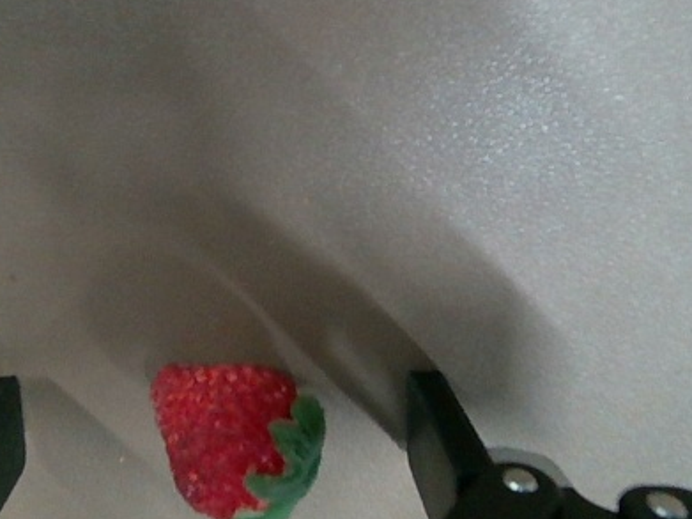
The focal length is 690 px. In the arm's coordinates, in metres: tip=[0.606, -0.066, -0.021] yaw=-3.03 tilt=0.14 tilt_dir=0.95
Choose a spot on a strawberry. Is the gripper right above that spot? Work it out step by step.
Strawberry: at (243, 436)
Spot straight below the gripper: (216, 409)
Error right in the image ≈ 0.011 m
Error up in the image ≈ 0.016 m (measured in the arm's xy plane; from this camera angle, the point appears below the landing spot)
Image right, in the arm's axes = (cos(yaw), sin(yaw)) = (cos(-3.03), sin(-3.03)) = (-0.994, -0.111)
Image up, in the arm's axes = (-sin(yaw), cos(yaw)) = (0.111, -0.994)
Move = error right × image right + error up × image up = 0.011 × (-0.994, -0.111) + 0.016 × (0.111, -0.994) = (-0.009, -0.017) m
Goal = tip + move = (0.606, -0.066) + (-0.009, -0.017) = (0.597, -0.083) m
Length of the move = √((-0.009)² + (-0.017)²) = 0.019 m
Lined up (within 0.02 m)? 0.019 < 0.02, so yes
